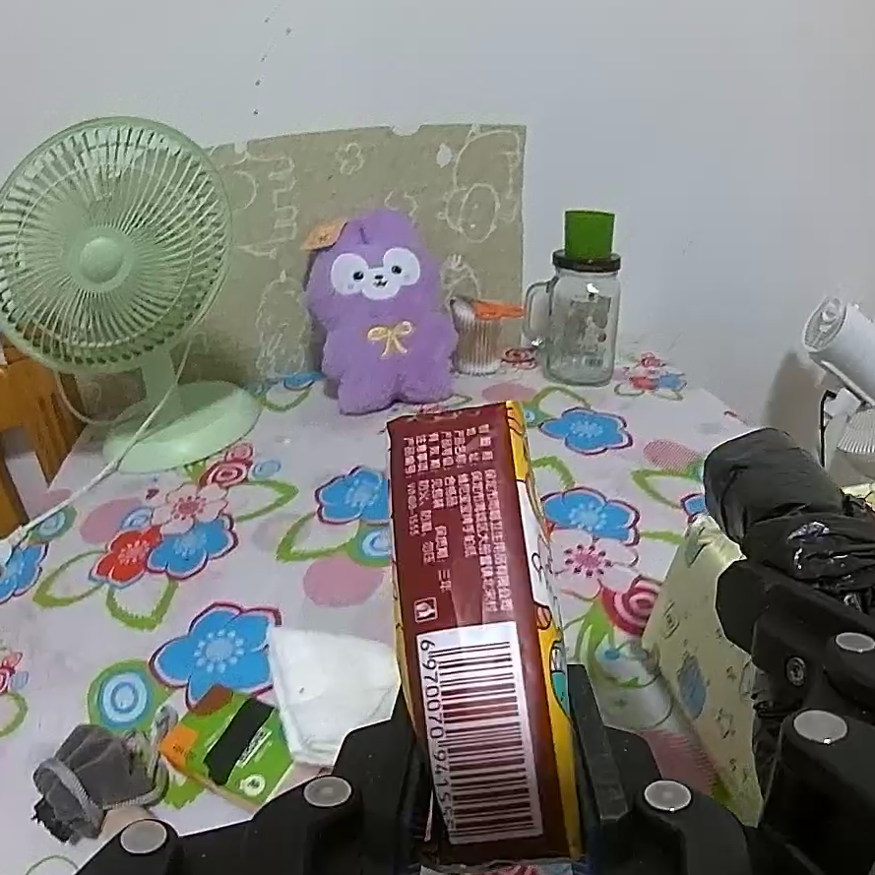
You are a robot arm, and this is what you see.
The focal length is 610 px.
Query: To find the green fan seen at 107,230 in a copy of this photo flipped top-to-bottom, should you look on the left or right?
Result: left
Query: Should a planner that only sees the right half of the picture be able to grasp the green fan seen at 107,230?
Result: no
